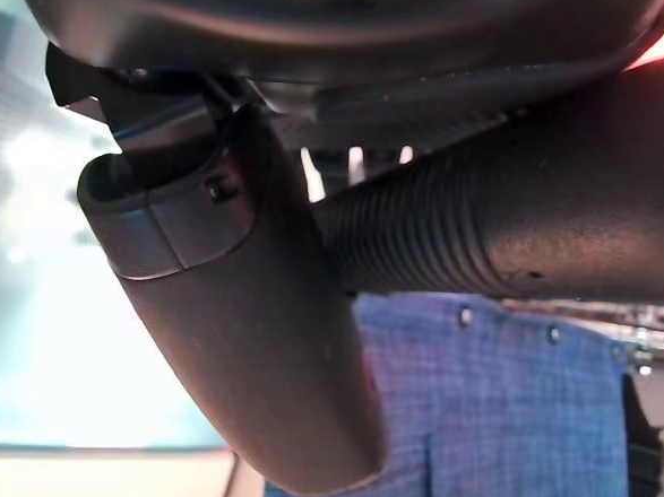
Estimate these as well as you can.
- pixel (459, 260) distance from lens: 6.3 centimetres.
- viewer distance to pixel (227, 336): 6.5 centimetres.
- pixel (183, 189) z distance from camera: 5.4 centimetres.
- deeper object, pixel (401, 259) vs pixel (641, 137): Pixel (401, 259).
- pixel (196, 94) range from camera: 5.2 centimetres.
